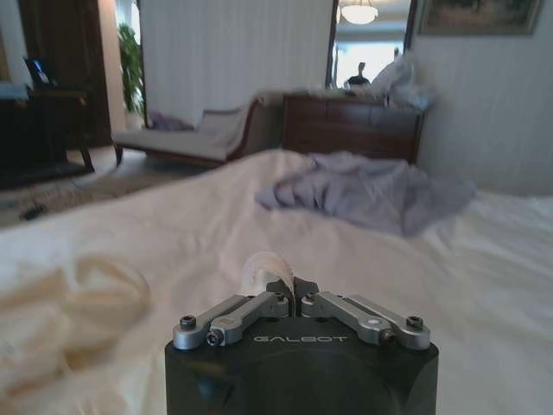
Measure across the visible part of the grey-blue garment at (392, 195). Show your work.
Physical span ≈ 48.5 cm
Opposite edges: (290, 175), (459, 209)
Span in pixels = √((459 - 290)² + (209 - 175)²) = 172 px
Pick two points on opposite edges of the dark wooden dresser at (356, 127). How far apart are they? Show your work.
Physical span ≈ 112.0 cm
Opposite edges: (284, 121), (420, 134)
Span in pixels = √((420 - 284)² + (134 - 121)²) = 137 px
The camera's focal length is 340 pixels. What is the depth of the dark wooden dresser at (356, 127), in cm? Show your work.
Distance from the camera = focal length × physical span / span in pixels = 340 × 112.0 / 137 = 278.0 cm
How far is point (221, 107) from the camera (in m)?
3.81
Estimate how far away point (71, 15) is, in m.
4.08
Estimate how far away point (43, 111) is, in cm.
298.5
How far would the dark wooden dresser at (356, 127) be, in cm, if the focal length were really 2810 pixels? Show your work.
Distance from the camera = focal length × physical span / span in pixels = 2810 × 112.0 / 137 = 2297.2 cm
